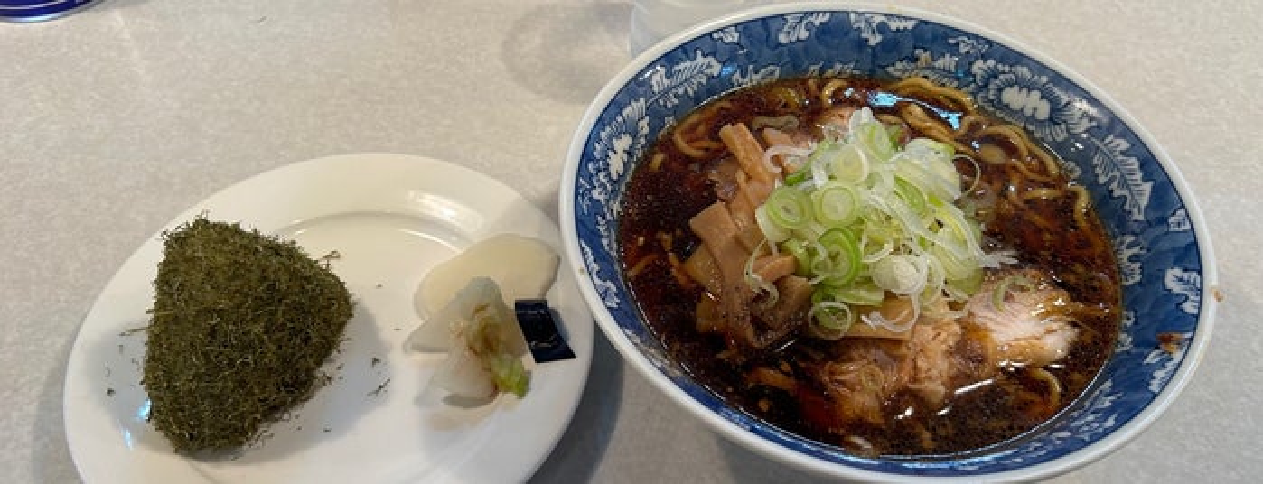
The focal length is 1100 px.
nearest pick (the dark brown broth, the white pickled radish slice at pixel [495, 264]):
the dark brown broth
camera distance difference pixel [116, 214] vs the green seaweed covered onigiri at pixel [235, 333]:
6.9cm
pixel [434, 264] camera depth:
41.8cm
